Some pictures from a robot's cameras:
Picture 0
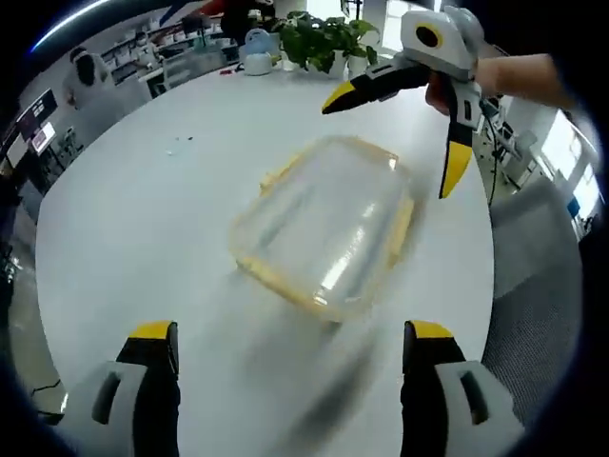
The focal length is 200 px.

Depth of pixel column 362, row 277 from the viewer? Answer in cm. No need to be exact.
Somewhere near 19 cm.
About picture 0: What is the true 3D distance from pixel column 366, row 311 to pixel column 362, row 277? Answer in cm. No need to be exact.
My estimate is 3 cm.
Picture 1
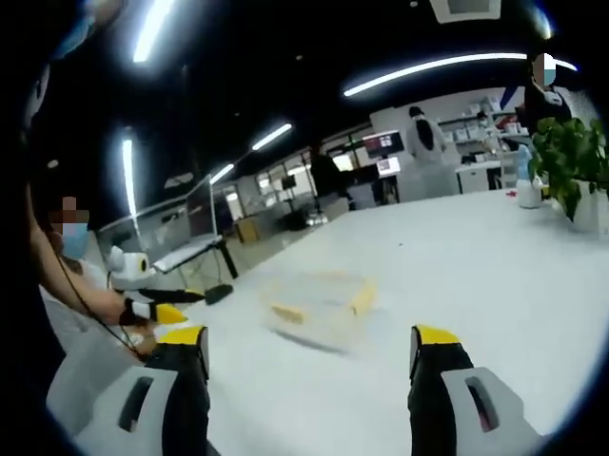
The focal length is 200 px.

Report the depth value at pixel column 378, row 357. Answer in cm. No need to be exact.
21 cm.
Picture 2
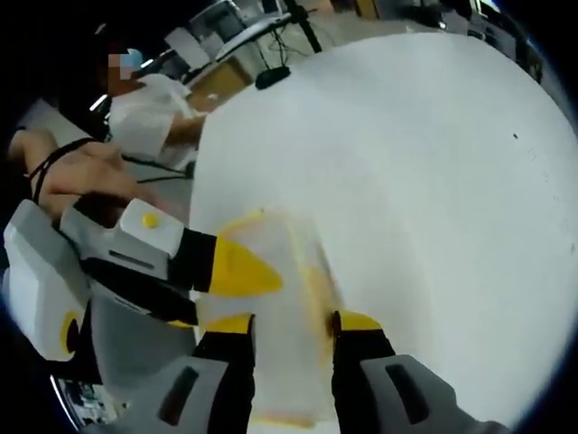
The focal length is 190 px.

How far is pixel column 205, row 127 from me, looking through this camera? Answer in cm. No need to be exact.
It's 46 cm away.
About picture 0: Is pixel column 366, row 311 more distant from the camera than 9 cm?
Yes.
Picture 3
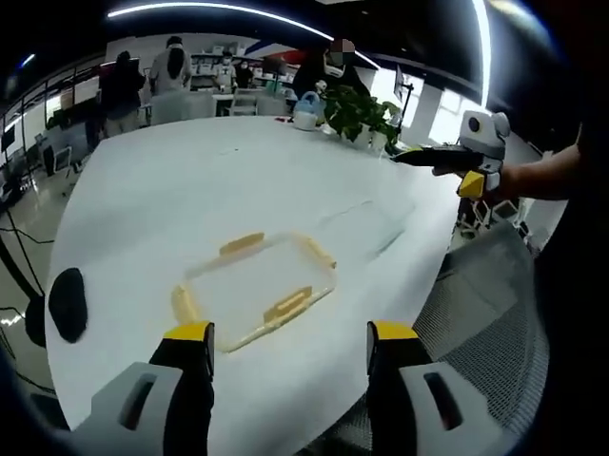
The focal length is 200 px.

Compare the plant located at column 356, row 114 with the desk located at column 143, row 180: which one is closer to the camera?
That's the desk.
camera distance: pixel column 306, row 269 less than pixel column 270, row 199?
Yes.
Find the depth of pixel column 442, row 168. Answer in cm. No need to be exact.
Its depth is about 25 cm.
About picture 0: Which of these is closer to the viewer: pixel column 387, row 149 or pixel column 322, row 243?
Should be pixel column 322, row 243.
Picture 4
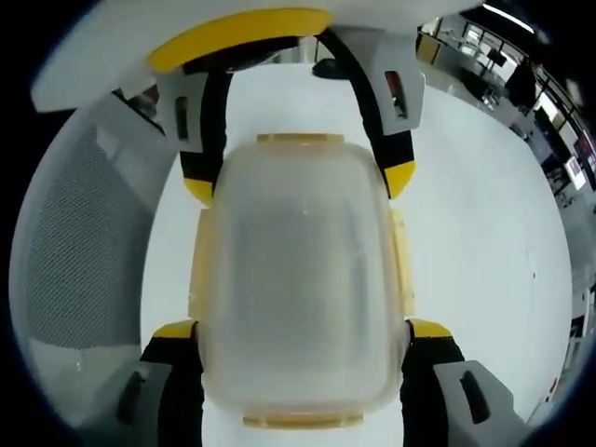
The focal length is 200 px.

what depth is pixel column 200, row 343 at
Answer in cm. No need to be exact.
10 cm or so.
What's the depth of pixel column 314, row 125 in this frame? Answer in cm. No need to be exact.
Around 24 cm.
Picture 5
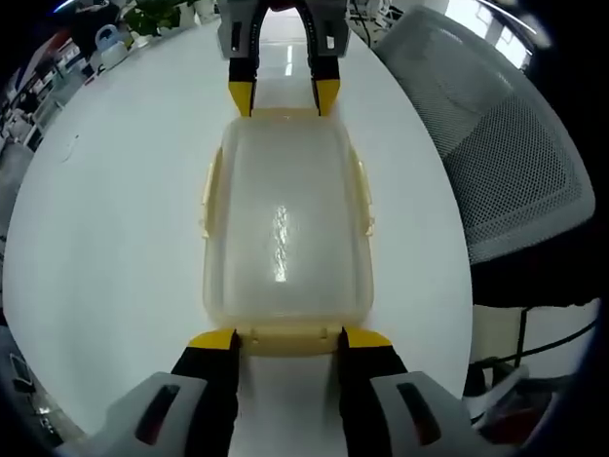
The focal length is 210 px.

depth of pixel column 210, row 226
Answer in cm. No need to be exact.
It's 13 cm away.
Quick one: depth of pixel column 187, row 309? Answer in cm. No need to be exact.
12 cm or so.
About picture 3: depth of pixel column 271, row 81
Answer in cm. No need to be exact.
Around 352 cm.
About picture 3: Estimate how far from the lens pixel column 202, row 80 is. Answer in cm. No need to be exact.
Somewhere near 336 cm.
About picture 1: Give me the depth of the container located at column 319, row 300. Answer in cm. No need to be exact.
About 40 cm from the camera.
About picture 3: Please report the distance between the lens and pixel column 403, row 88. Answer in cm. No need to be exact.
Roughly 173 cm from the viewpoint.
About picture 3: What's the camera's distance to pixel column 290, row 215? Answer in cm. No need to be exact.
Around 34 cm.
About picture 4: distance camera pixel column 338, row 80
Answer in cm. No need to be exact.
That's 30 cm.
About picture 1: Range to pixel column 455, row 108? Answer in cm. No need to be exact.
Roughly 322 cm from the viewpoint.
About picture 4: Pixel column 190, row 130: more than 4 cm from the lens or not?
Yes.
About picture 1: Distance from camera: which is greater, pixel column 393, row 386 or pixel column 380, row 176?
The more distant is pixel column 380, row 176.
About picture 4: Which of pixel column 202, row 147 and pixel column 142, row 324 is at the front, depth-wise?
It looks like pixel column 202, row 147 is nearer.
